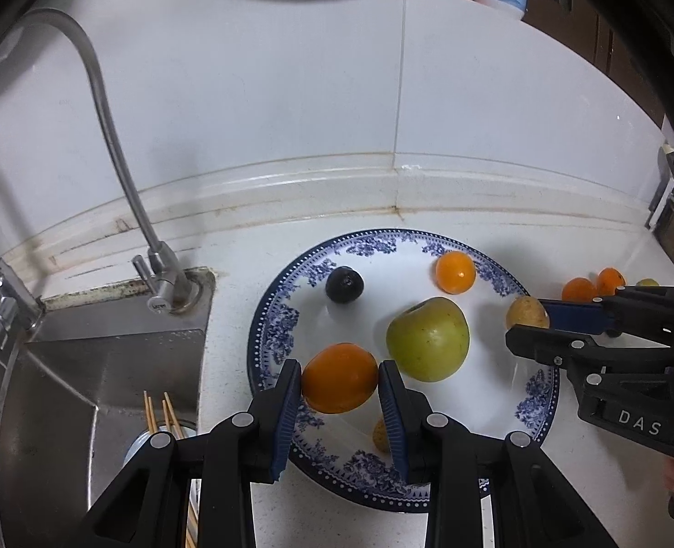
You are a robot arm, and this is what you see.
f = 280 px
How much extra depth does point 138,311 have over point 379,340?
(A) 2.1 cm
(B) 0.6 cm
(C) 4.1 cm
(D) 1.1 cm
C

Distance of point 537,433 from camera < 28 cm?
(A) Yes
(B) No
A

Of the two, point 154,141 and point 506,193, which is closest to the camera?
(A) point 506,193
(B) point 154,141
B

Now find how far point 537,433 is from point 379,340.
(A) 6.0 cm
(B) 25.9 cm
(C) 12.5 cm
C

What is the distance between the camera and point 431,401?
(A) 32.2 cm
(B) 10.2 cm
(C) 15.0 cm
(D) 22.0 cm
C

